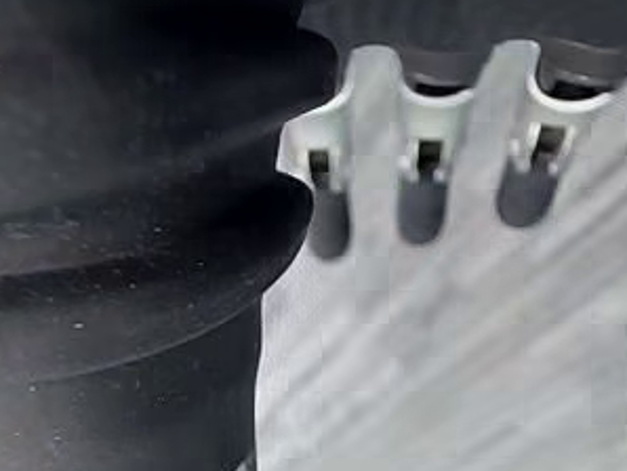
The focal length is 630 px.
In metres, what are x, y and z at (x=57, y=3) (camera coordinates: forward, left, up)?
(0.050, 0.018, 0.016)

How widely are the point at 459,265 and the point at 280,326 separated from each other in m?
0.378

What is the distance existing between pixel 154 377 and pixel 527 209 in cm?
15.5

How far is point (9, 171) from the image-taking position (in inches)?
2.06

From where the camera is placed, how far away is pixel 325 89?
0.074 meters

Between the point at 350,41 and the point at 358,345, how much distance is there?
2.748ft

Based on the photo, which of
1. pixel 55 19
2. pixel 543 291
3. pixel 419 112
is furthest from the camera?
pixel 543 291

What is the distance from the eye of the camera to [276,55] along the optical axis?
0.214ft

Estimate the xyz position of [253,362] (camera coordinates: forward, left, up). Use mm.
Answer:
(76, 7, -15)

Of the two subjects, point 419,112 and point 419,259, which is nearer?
point 419,112

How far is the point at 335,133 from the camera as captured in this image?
0.519ft

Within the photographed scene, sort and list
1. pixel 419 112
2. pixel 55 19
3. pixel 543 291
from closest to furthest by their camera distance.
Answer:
1. pixel 55 19
2. pixel 419 112
3. pixel 543 291

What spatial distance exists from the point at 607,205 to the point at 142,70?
0.637 meters

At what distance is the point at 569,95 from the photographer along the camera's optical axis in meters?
0.145

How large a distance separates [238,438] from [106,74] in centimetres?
4.2

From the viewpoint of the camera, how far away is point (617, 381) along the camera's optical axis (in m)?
0.654

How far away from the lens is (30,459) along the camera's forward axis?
0.205ft

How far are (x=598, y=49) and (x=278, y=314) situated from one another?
94.6cm

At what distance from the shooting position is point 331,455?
104.8 centimetres

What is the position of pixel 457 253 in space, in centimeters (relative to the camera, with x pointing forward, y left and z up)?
(75.7, -17.3, -2.2)

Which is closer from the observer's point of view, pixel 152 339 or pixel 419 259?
pixel 152 339

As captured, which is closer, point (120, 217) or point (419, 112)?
point (120, 217)

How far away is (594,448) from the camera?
696 mm
